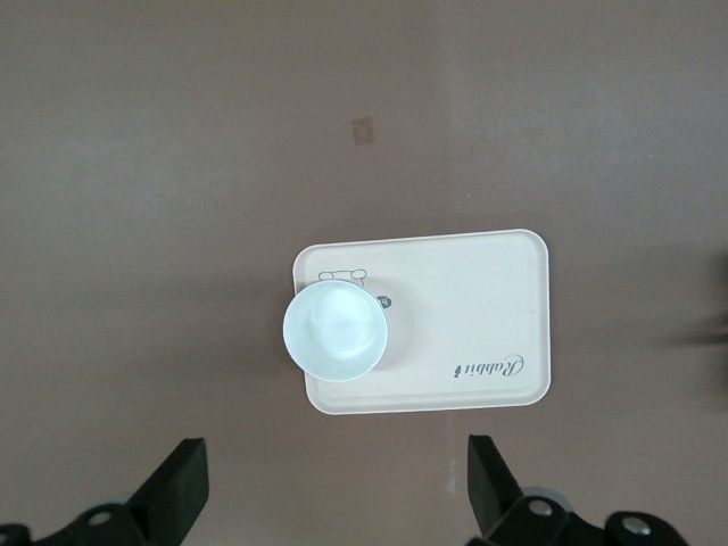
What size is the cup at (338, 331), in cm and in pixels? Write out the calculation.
Actual span: about 12.0 cm
Edges: (283, 331), (387, 331)
Apparent span = 387 - 283 = 104 px
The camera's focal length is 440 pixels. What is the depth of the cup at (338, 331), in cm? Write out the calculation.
Distance = focal length * actual span / apparent span = 440 * 12.0 / 104 = 50.8 cm
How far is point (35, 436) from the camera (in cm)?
62.3
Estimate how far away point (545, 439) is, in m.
0.565
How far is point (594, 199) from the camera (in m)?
0.512
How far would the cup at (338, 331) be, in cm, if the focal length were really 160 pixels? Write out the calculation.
Distance = focal length * actual span / apparent span = 160 * 12.0 / 104 = 18.5 cm
